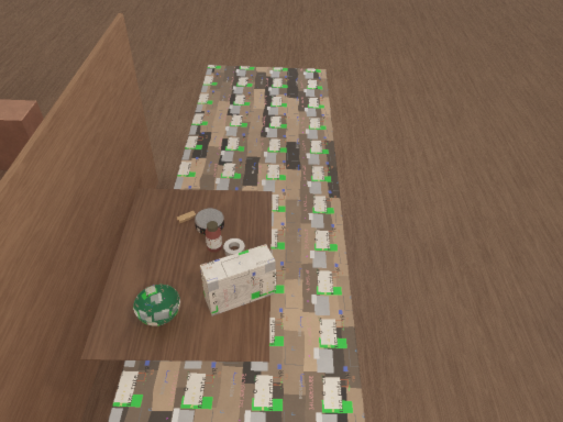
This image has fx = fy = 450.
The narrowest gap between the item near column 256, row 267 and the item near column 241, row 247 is 0.093 m.
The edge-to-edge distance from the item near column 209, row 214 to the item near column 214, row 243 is 0.021 m.
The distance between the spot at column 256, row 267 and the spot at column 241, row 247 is 0.204 m.
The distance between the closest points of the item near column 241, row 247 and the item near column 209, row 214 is 0.052 m.
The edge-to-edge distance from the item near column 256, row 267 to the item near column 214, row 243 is 0.135 m.
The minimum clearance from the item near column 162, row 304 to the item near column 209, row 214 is 0.223 m.
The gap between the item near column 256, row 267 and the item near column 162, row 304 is 0.062 m.
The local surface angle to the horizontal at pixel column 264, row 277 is 90 degrees.
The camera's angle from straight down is 45 degrees.
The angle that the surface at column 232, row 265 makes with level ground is 0 degrees.
